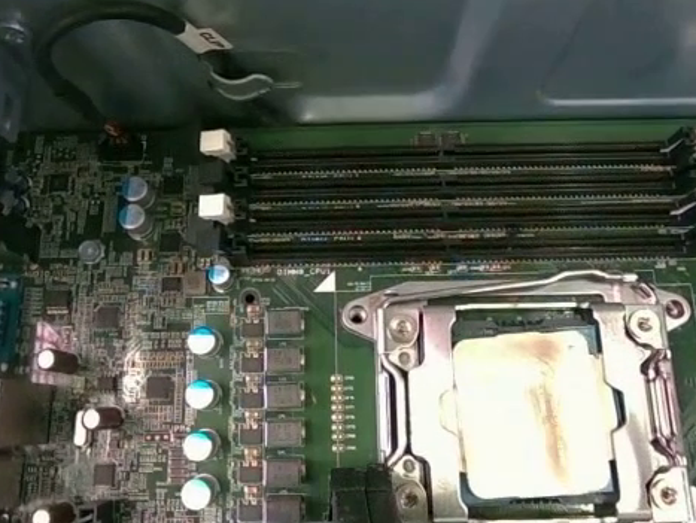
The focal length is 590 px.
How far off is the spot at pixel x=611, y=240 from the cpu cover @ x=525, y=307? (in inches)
1.4 inches.
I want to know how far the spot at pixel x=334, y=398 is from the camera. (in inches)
6.7 inches.
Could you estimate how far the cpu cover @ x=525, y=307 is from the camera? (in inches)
6.9 inches.
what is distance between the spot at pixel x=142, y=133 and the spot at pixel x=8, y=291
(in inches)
2.5 inches.
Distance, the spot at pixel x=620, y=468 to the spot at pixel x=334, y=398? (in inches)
3.1 inches.
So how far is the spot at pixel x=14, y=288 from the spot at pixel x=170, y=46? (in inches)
3.4 inches.
